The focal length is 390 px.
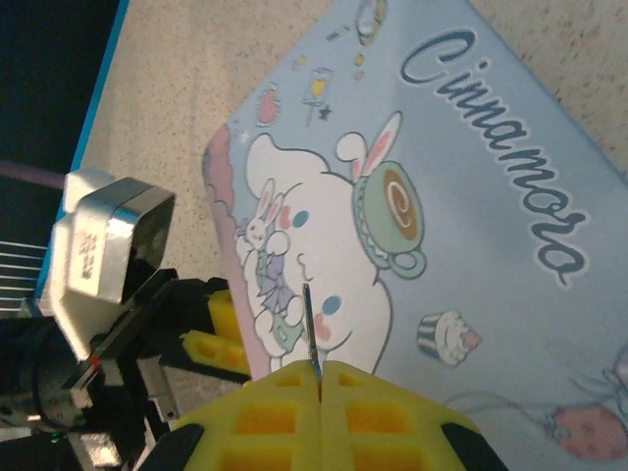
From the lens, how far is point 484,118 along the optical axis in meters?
0.102

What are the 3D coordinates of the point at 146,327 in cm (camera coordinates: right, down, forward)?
(-7.9, 4.1, 17.8)

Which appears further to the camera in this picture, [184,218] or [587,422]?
[184,218]

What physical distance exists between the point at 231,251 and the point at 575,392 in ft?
0.423

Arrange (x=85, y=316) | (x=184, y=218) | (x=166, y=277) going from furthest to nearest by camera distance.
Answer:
(x=184, y=218) > (x=166, y=277) > (x=85, y=316)

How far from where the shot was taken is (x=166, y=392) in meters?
0.163

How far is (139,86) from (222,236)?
37.5cm

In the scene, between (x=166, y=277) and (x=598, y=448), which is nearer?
(x=598, y=448)

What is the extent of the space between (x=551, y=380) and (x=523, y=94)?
0.069 m

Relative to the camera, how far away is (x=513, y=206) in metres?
0.095

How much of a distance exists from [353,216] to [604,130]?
0.109 meters

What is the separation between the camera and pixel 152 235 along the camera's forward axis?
0.538 ft

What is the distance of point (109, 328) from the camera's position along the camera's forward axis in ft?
0.600

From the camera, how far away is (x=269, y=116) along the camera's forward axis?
0.536 feet

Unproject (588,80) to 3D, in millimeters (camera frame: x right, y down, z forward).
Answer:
(111, -65, 155)

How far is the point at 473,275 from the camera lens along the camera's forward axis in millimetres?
98

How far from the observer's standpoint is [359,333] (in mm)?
118
